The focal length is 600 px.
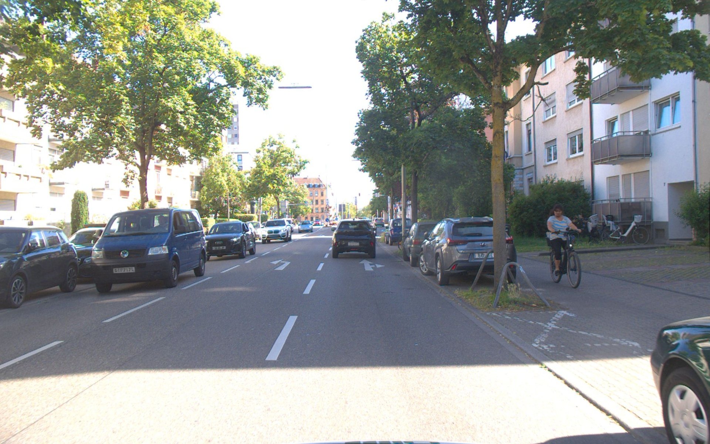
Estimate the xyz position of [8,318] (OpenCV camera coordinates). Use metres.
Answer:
(-6.67, 1.80, 11.31)

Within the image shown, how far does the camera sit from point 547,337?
25.5ft

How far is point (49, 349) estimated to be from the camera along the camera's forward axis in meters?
7.70

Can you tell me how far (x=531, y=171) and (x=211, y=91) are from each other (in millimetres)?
27346

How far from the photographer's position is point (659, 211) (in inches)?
992

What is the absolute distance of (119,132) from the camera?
66.2 ft

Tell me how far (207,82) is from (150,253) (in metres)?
8.75

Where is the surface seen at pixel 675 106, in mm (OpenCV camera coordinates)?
(12792, -4351, 24280)

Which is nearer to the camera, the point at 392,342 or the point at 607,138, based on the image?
the point at 392,342

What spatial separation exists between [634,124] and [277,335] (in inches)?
960

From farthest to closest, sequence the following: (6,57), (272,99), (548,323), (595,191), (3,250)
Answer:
(595,191) → (272,99) → (3,250) → (6,57) → (548,323)

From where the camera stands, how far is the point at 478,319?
933 cm

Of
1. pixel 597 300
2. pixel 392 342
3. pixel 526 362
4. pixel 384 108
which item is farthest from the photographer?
pixel 384 108

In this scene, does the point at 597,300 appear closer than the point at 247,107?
Yes

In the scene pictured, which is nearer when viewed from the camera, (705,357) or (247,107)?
(705,357)

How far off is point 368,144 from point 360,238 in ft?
12.2

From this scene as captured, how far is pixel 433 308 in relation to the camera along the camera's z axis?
1058 centimetres

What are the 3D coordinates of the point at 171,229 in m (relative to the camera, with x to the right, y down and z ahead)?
(-5.05, 0.29, 15.91)

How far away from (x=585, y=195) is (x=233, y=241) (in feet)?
58.7

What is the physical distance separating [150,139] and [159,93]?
87.5 inches

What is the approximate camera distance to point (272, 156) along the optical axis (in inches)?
2695

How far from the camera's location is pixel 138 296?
13.3 meters

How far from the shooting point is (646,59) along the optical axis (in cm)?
973
